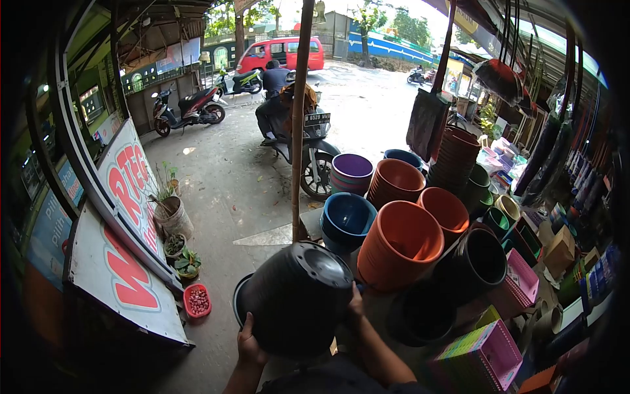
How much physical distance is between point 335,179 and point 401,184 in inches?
15.60

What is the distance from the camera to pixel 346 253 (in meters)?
1.172

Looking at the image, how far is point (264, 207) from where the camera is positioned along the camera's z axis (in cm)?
203.0

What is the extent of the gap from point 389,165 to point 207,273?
157.8 cm

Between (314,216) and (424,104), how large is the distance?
0.947 metres

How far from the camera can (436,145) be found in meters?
0.728

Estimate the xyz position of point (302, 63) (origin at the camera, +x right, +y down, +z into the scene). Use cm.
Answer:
(-5.1, -50.4, 62.5)

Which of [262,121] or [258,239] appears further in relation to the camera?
[262,121]

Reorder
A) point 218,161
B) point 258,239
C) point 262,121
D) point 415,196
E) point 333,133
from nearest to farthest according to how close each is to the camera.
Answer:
point 415,196
point 258,239
point 262,121
point 218,161
point 333,133

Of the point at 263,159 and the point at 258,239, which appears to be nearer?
the point at 258,239

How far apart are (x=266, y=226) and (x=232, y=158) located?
1303 mm

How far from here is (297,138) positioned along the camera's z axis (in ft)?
2.945

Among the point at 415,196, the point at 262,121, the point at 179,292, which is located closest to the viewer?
the point at 415,196

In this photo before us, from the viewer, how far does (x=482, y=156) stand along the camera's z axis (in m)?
2.196

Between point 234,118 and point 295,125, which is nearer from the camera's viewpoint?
point 295,125

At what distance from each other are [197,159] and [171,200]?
1.257 meters

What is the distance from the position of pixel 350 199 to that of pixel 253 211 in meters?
1.228

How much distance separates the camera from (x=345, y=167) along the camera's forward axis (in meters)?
1.202

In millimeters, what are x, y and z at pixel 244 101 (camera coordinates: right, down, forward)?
(-1894, -2568, 4646)

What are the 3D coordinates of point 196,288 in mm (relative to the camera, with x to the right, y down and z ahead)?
(-930, 688, 1264)

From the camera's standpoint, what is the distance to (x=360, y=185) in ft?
4.062

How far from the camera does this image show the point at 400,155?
132.8 centimetres

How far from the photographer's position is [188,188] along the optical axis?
83.52 inches
